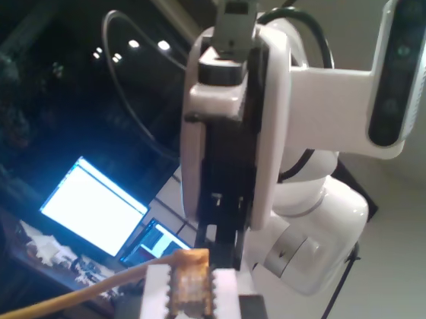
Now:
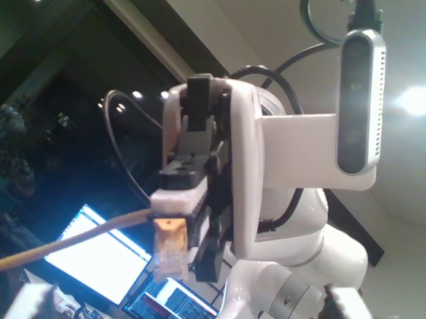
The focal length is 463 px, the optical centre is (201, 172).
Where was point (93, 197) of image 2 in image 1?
[90, 149]
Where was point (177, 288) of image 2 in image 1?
[173, 241]
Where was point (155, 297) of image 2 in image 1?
[151, 249]
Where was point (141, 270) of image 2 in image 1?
[137, 222]
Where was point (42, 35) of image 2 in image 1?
out of view
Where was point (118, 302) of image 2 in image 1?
[114, 254]
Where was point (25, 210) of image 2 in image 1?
[20, 162]
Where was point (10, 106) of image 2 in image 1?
[3, 54]
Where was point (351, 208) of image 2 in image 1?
[348, 165]
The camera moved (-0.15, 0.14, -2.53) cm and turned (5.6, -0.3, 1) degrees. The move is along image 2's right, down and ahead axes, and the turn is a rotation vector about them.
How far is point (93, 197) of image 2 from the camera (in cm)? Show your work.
Match in image 1: (90, 149)
Lens distortion: small
With the camera's turn undone = (90, 149) rotated by (-5.6, 0.3, -1) degrees = (93, 196)
Shift in y = 196 - 197 = -1 px, too small to triangulate
Estimated depth ≈ 335.2 cm
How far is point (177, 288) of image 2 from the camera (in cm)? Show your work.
Match in image 1: (173, 241)
Lens distortion: small
With the camera's turn undone = (173, 241) rotated by (-5.6, 0.3, -1) degrees = (177, 289)
Shift in y = 289 - 288 = 1 px, too small to triangulate
Estimated depth ≈ 269.3 cm
